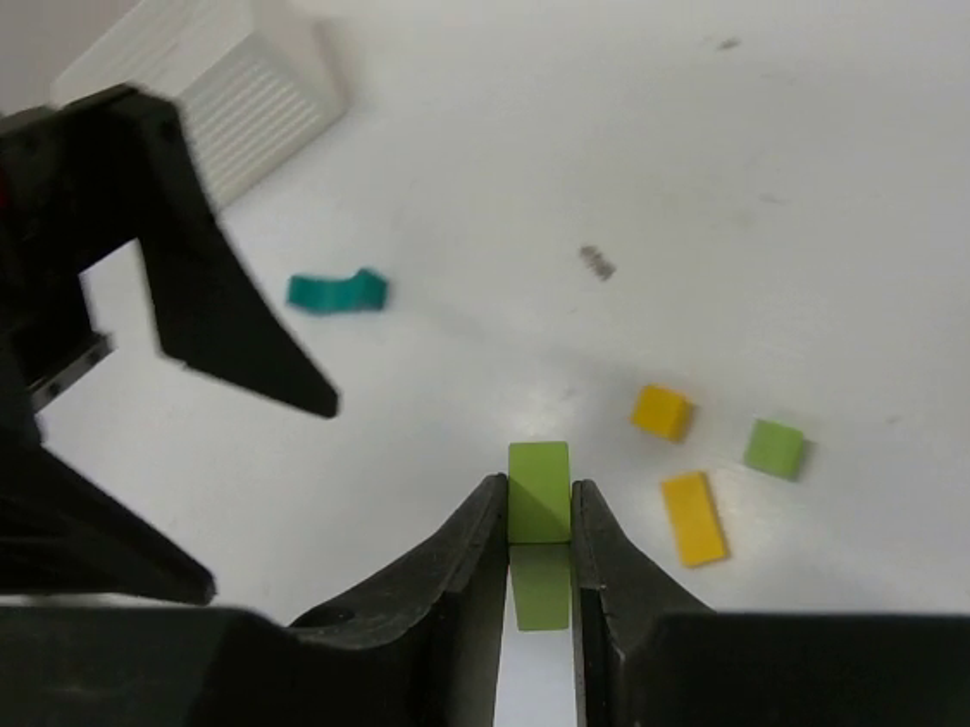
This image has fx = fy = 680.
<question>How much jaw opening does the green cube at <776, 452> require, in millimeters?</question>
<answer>27 millimeters</answer>
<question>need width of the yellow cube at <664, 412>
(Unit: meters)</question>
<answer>Best guess: 0.032 meters.</answer>
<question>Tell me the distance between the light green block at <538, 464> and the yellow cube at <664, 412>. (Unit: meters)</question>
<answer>My estimate is 0.248 meters.</answer>
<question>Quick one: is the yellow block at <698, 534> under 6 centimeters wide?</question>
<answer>yes</answer>
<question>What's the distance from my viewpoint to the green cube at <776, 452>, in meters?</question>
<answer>Approximately 0.354 meters.</answer>
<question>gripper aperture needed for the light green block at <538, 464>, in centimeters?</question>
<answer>Maybe 1.2 centimeters.</answer>
